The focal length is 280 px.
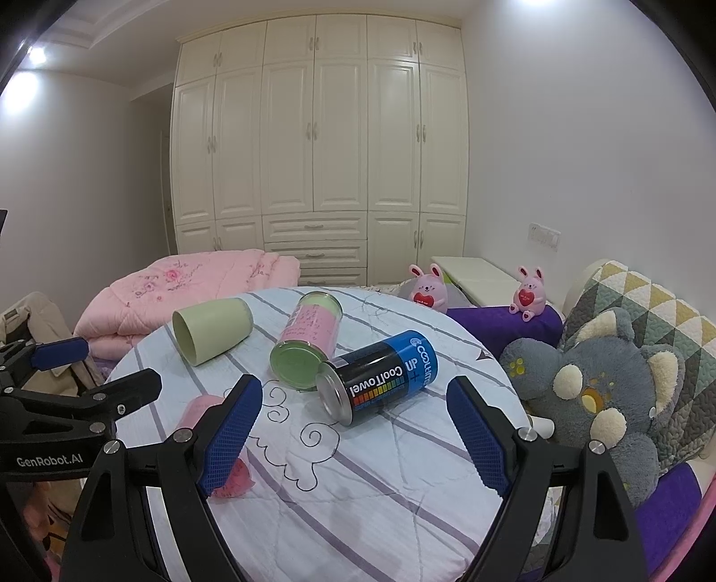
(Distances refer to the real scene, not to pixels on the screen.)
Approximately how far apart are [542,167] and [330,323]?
4.602 ft

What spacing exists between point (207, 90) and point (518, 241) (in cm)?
251.9

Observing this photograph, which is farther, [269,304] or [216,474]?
[269,304]

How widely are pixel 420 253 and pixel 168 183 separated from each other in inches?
129.43

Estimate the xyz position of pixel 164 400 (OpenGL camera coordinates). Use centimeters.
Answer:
(-22.2, -11.0, -25.8)

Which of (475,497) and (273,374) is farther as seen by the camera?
(273,374)

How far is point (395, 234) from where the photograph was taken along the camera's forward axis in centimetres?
206.6

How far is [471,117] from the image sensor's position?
162.3 cm

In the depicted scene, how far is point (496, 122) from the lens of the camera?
1316 millimetres

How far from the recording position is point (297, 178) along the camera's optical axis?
6.087ft

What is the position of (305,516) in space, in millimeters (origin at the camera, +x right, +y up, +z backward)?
(-34, -154, -159)

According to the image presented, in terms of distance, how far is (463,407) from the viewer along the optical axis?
96mm

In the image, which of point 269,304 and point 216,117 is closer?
point 269,304

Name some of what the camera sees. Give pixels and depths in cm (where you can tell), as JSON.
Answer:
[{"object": "wardrobe", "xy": [318, 148], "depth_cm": 176.7}, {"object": "pink cup", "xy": [200, 408]}]

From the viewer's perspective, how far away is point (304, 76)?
1.506 metres

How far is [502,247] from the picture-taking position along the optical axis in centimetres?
151.9

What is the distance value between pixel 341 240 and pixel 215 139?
1327 millimetres

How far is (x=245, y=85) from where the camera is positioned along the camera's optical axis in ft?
4.902
